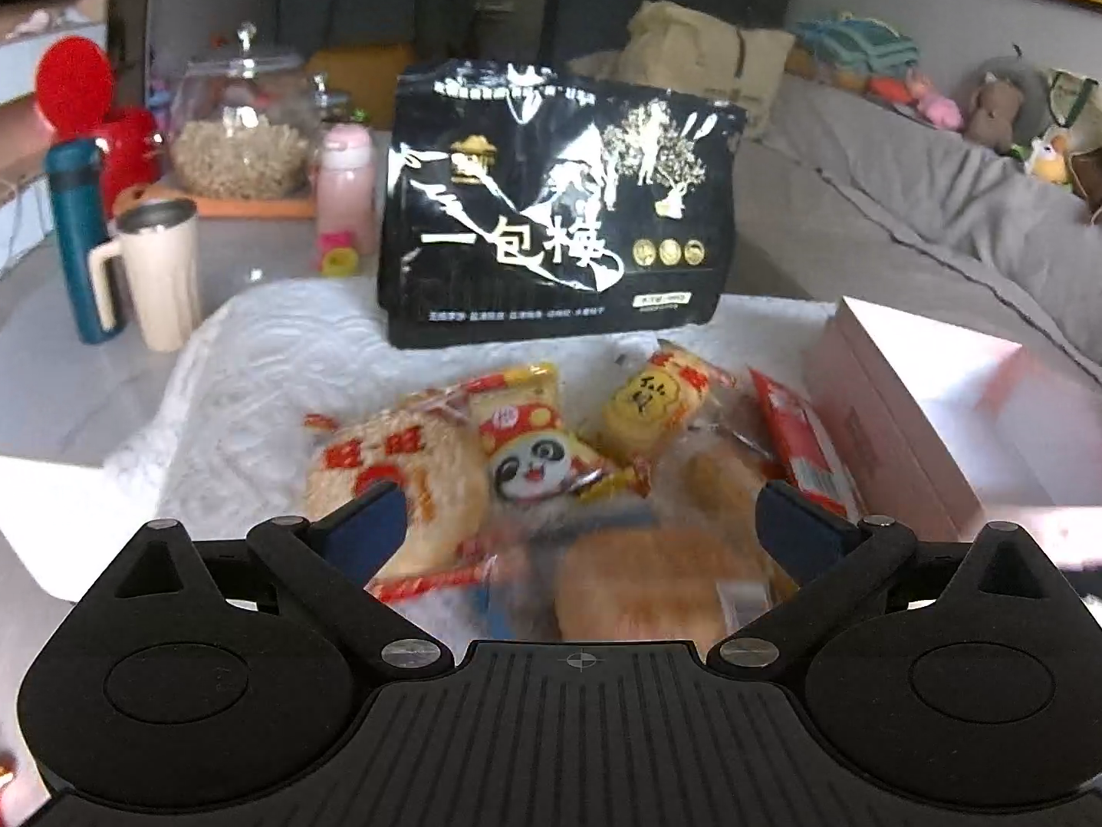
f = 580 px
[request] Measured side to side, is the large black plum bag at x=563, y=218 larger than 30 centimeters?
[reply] Nope.
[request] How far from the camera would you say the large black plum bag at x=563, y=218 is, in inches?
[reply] 13 inches.
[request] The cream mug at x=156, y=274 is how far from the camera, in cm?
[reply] 43 centimeters.
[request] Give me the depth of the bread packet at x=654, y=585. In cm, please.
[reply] 17 centimeters.
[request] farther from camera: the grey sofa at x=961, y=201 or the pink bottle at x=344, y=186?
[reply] The grey sofa.
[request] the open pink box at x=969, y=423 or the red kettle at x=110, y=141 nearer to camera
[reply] The open pink box.
